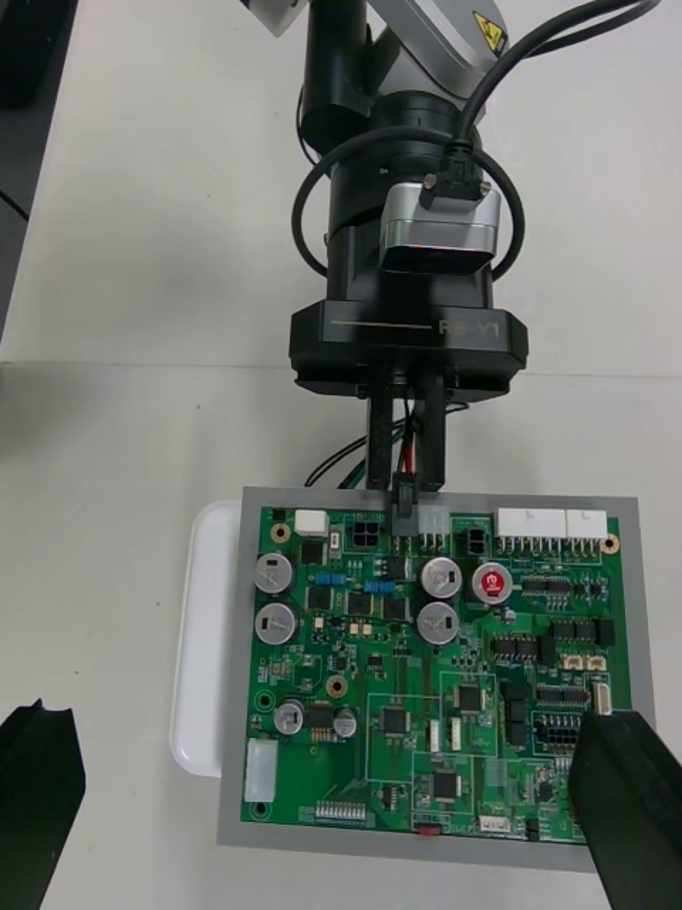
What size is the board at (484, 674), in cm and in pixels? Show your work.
True span ≈ 16.8 cm
Endpoints: (252, 662), (628, 682)
Span in the image = √((628 - 252)² + (682 - 662)²) = 377 px
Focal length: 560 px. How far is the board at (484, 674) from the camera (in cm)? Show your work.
Distance from the camera = focal length × true span / span in the image = 560 × 16.8 / 377 = 25.0 cm
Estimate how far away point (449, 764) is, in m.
0.242
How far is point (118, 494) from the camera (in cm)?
44.0
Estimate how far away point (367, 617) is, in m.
0.258
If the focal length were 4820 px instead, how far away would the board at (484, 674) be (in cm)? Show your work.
Distance from the camera = focal length × true span / span in the image = 4820 × 16.8 / 377 = 214.8 cm
